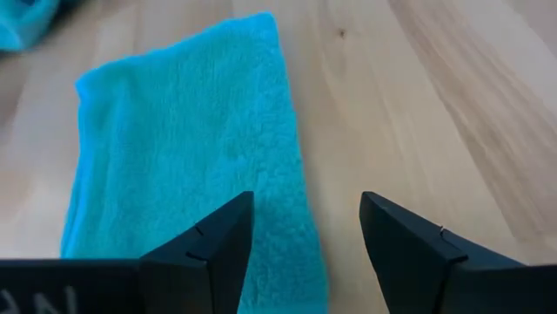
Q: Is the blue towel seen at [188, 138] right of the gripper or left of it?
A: Left.
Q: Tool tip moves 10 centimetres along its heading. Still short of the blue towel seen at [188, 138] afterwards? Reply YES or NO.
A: NO.
